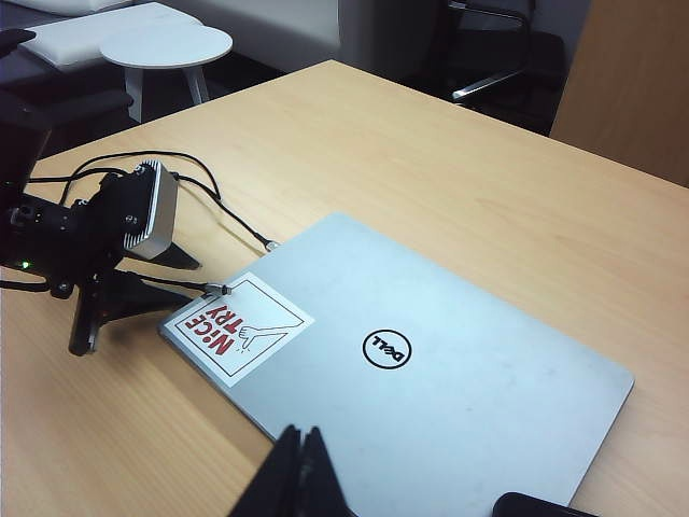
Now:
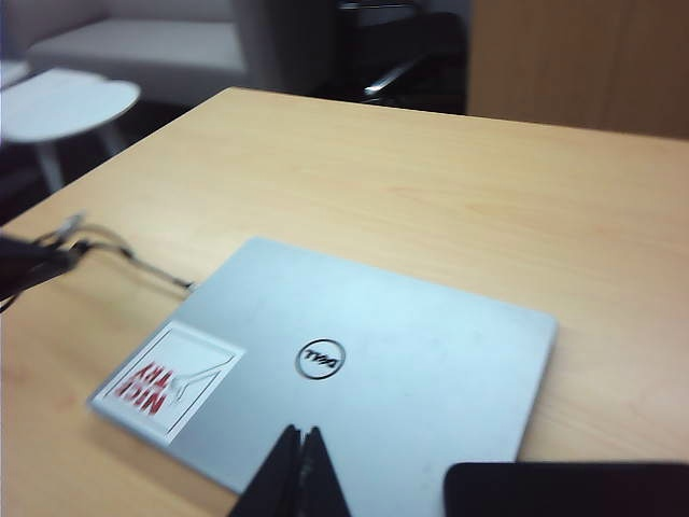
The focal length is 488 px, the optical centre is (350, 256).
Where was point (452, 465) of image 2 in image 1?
[506, 493]
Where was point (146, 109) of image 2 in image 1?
[235, 60]
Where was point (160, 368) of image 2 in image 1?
[232, 314]
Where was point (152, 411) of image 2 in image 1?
[219, 352]
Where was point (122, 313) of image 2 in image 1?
[199, 252]
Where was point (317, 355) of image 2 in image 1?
[383, 344]
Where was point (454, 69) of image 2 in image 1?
[547, 94]
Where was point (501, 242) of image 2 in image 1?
[584, 283]
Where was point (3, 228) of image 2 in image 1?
[96, 142]
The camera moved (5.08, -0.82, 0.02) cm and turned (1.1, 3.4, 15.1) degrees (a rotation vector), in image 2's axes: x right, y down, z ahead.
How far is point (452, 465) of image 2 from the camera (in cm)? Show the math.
In image 1: (506, 493)
Lens distortion: small
Without the rotation = (506, 493) rotated by (-1.1, -3.4, -15.1) degrees = (533, 455)
Parallax in x = 533 − 452 = 81 px
Pixels from centre = 533 − 350 = 183 px
Depth = (focal length × move right − pixels from centre × move ahead) / parallax = (488 × 5.08 − 183 × 0.02) / 81 = (2479.04 − 3.66) / 81 = 2475.38 / 81 = 30.6 cm
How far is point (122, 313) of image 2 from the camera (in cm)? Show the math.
In image 1: (199, 252)
Lens distortion: small
Without the rotation = (199, 252) rotated by (-1.1, -3.4, -15.1) degrees = (172, 305)
Parallax in x = 172 − 122 = 50 px
Pixels from centre = 172 − 350 = -178 px
Depth = (focal length × move right − pixels from centre × move ahead) / parallax = (488 × 5.08 − (-178) × 0.02) / 50 = (2479.04 − (-3.56)) / 50 = 2482.6 / 50 = 49.7 cm
